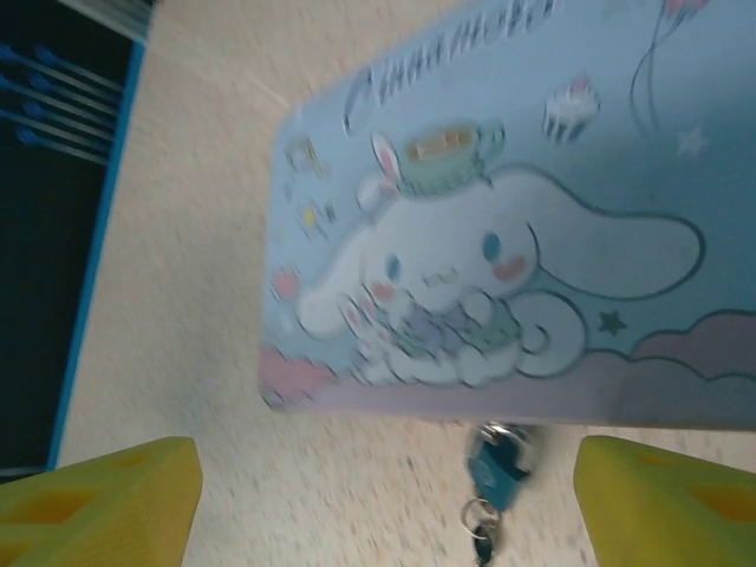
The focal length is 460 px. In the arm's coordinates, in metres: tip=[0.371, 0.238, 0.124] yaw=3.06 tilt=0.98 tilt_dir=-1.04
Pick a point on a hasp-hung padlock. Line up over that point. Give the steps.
Hasp-hung padlock: at (502, 454)
Going straight down, the gripper lands at: (475, 452)
Error right in the image ~ -0.024 m, after correcting for the viewing angle (in raw pixels, the point is right of the landing spot)
Error up in the image ~ -0.004 m
Image right, in the arm's axes = (cos(yaw), sin(yaw)) = (cos(3.06), sin(3.06)) = (-0.997, 0.082)
Image up, in the arm's axes = (-sin(yaw), cos(yaw)) = (-0.082, -0.997)
Move = error right * image right + error up * image up = -0.024 * (-0.997, 0.082) + (-0.004) * (-0.082, -0.997) = (0.024, 0.002) m
Goal = tip + move = (0.371, 0.238) + (0.024, 0.002) = (0.395, 0.240) m
Length of the move = sqrt(0.024**2 + 0.002**2) = 0.024 m
Lined up to begin with (within 0.02 m)? 0.024 >= 0.02, so no
